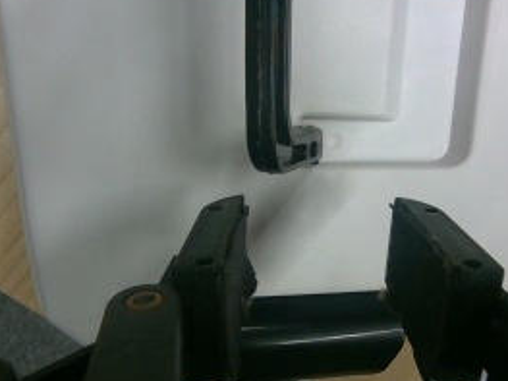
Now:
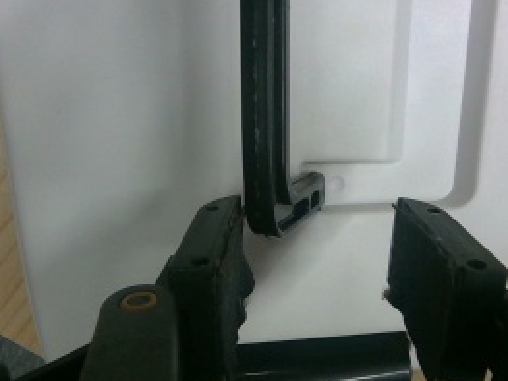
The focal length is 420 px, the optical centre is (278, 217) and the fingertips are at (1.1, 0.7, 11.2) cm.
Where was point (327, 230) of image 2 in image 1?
[325, 184]
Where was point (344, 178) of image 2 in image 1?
[342, 135]
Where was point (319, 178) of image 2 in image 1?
[318, 131]
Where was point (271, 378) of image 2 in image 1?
[273, 332]
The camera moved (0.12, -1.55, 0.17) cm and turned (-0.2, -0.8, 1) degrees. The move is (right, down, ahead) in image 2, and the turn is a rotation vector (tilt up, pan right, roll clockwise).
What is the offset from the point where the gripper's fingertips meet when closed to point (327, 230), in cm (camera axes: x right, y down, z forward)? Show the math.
In image 1: (325, 184)
Lens distortion: small
With the camera's turn undone = (325, 184) rotated by (0.2, 0.8, -1) degrees = (330, 182)
Disparity in y = 182 - 230 = -48 px
Pixels from centre = 182 - 217 = -35 px
Depth = (focal length × move down - pixels from centre × move ahead) / disparity = (420 × (-1.55) - (-35) × 0.17) / (-48) = (-651 - (-5.95)) / (-48) = -645.05 / (-48) = 13.4 cm
Right of the camera = (x - centre x) × depth / focal length = (327 - 278) × 13.4 / 420 = 1.6 cm
Down from the camera = (y - centre y) × depth / focal length = (230 - 217) × 13.4 / 420 = 0.4 cm
Offset = (right, down, depth) - fingertips = (1.6, 0.4, 13.4) - (1.1, 0.7, 11.2) = (0.5, -0.3, 2.2) cm
Is that point where the fingertips would close? no
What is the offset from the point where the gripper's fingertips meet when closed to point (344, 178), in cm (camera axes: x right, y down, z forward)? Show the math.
In image 1: (342, 135)
Lens distortion: small
With the camera's turn undone = (342, 135) rotated by (0.2, 0.8, -1) degrees = (347, 132)
Disparity in y = 132 - 178 = -46 px
Pixels from centre = 132 - 217 = -85 px
Depth = (focal length × move down - pixels from centre × move ahead) / disparity = (420 × (-1.55) - (-85) × 0.17) / (-46) = (-651 - (-14.45)) / (-46) = -636.55 / (-46) = 13.8 cm
Right of the camera = (x - centre x) × depth / focal length = (344 - 278) × 13.8 / 420 = 2.2 cm
Down from the camera = (y - centre y) × depth / focal length = (178 - 217) × 13.8 / 420 = -1.3 cm
Offset = (right, down, depth) - fingertips = (2.2, -1.3, 13.8) - (1.1, 0.7, 11.2) = (1.1, -2.0, 2.6) cm
Is that point where the fingertips would close? no
